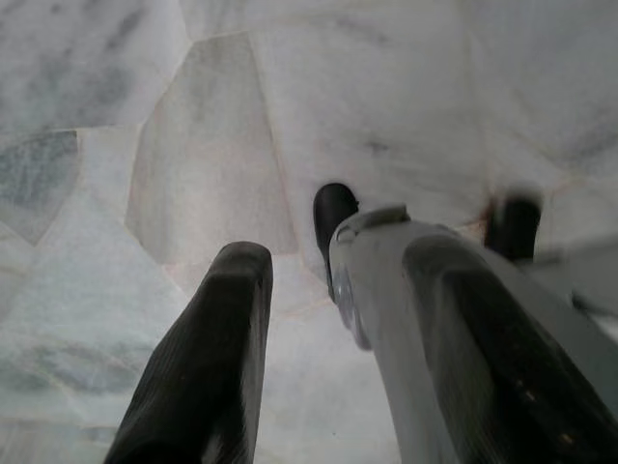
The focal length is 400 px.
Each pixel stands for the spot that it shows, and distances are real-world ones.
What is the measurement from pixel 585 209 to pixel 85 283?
79.5cm

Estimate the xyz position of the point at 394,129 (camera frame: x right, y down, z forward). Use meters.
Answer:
(0.126, -0.155, 0.593)

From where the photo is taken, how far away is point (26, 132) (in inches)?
23.91

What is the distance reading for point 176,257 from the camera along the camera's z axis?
0.627 m

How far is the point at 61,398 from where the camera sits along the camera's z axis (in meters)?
0.667

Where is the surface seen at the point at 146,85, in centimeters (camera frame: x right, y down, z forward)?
(-25.1, -22.2, 59.4)

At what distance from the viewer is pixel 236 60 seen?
1.927 feet

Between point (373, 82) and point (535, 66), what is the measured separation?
23.0cm

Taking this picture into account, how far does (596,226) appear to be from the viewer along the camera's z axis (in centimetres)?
59.4

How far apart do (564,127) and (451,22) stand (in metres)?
0.225

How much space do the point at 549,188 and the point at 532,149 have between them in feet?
0.215

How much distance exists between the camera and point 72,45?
589 mm

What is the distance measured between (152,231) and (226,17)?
345mm

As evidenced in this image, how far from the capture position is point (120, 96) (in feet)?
1.958

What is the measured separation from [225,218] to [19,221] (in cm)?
33.5

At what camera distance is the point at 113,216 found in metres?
0.621

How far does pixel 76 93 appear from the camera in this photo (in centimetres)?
59.8

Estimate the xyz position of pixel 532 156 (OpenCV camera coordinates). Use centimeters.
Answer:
(32.7, -11.1, 57.6)
